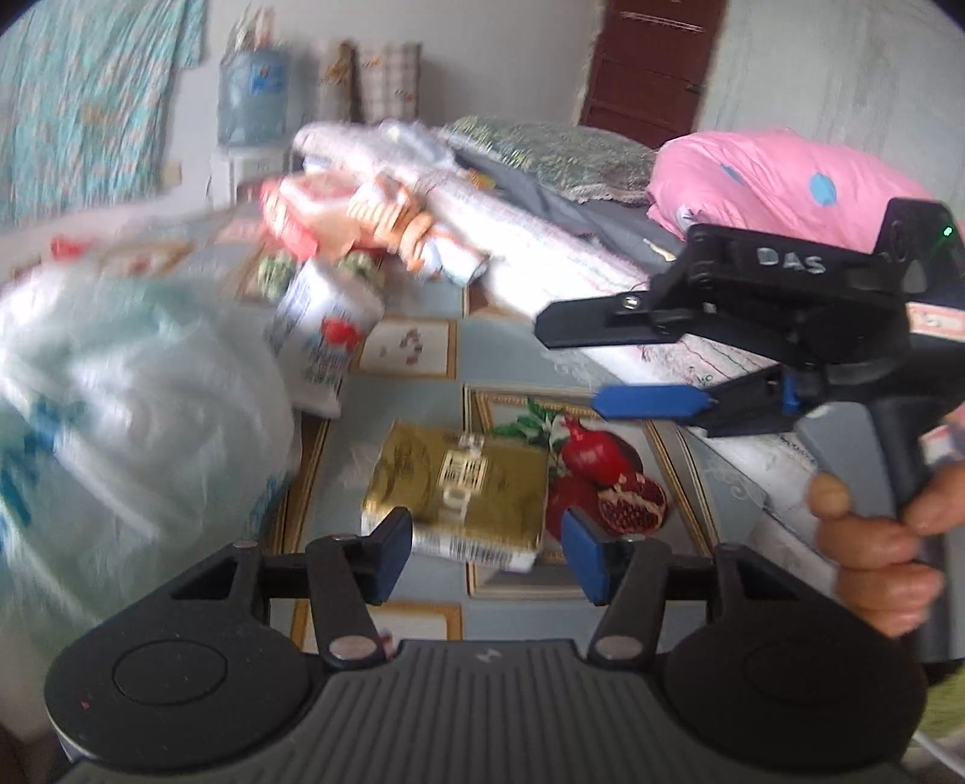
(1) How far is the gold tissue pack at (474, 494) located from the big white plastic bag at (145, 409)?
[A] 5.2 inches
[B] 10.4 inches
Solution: [A]
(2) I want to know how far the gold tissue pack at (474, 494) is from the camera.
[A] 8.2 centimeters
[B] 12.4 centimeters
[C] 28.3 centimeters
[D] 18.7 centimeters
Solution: [D]
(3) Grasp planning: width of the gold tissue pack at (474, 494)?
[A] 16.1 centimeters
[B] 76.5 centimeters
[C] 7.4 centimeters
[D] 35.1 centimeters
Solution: [C]
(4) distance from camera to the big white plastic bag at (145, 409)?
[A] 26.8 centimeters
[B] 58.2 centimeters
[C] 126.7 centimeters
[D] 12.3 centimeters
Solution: [D]
